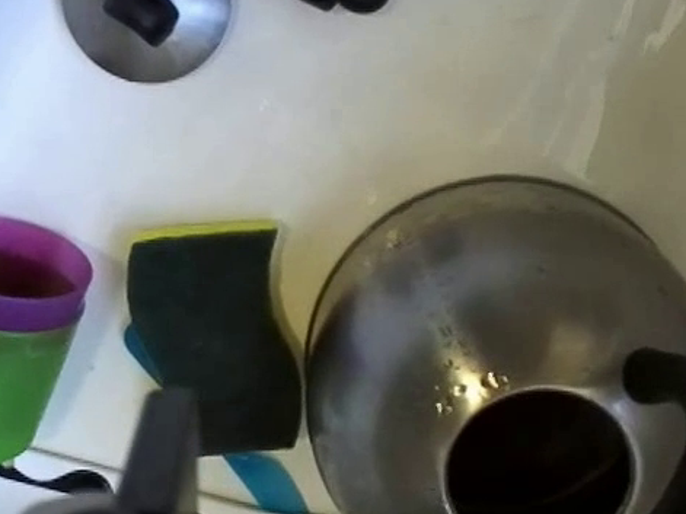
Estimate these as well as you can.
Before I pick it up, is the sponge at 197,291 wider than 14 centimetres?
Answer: No
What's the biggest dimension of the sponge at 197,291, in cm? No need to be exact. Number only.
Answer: 12
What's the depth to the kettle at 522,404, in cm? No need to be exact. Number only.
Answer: 43
